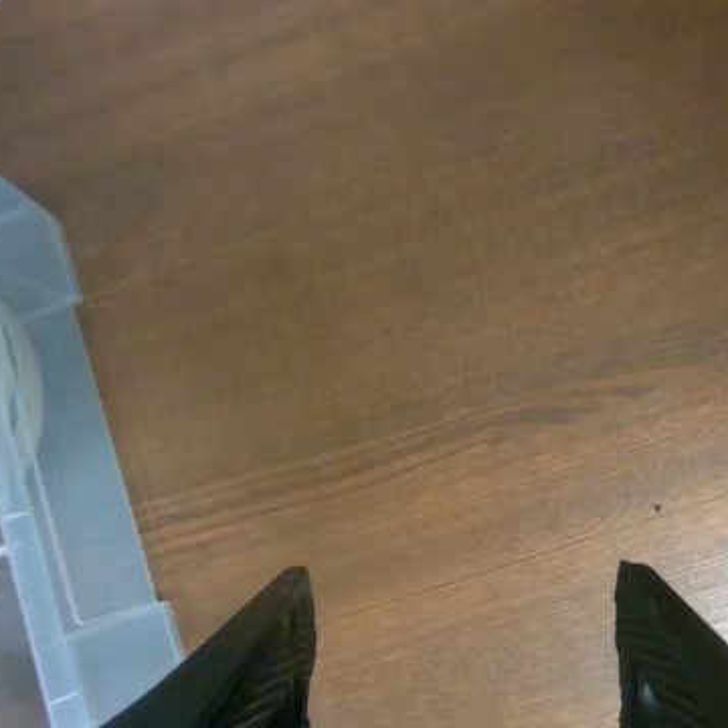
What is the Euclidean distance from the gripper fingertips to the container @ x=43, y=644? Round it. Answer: roughly 26 centimetres
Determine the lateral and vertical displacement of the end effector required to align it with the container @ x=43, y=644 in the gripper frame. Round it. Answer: left by 17 centimetres, down by 15 centimetres
